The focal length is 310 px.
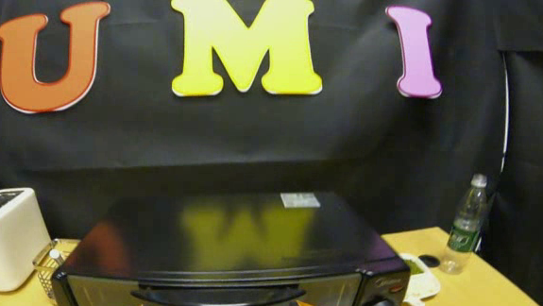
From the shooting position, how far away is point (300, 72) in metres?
0.624

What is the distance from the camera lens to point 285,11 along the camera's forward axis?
1.968ft

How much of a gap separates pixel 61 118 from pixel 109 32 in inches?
9.01

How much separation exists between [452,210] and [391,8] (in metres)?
0.660

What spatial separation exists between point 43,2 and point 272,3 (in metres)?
0.527

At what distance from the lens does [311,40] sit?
0.620 meters

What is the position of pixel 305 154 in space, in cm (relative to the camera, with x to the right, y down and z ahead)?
(7.3, 0.3, 64.5)

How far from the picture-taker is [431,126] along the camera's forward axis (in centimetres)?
71.4

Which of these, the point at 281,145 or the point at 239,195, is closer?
the point at 239,195

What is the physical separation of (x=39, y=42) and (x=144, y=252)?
60.2 cm

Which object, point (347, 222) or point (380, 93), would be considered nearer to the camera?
point (347, 222)

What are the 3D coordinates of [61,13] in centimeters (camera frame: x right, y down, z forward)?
(-43.9, -37.1, 47.9)

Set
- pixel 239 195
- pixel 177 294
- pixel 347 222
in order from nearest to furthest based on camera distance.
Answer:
pixel 177 294, pixel 347 222, pixel 239 195

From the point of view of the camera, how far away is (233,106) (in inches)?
23.47

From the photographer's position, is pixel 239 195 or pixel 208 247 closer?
pixel 208 247

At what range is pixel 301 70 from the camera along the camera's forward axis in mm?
624

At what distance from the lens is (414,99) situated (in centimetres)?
69.0

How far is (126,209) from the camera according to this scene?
0.330m

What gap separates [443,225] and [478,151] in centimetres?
27.4

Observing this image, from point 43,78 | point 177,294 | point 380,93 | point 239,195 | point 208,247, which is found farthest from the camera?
point 380,93

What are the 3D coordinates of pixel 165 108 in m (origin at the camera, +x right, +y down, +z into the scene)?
(-0.206, -0.104, 0.565)

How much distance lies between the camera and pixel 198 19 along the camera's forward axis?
0.559 metres

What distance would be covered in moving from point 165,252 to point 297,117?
1.504 feet
